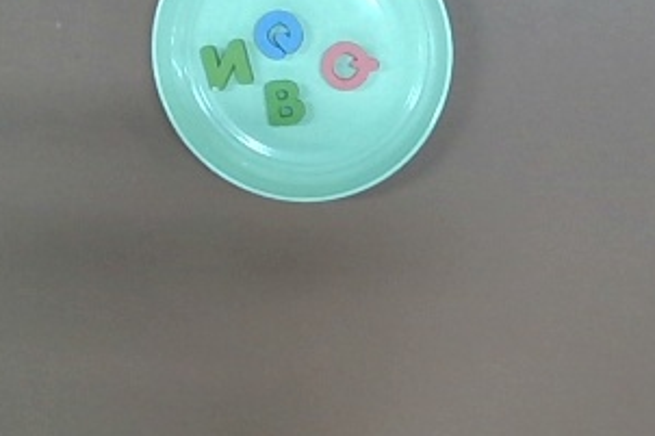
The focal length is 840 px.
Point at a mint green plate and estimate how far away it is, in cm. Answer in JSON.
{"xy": [302, 44], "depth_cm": 57.2}
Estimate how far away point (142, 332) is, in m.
0.621
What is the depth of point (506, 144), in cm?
58.8
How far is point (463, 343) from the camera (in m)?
0.618
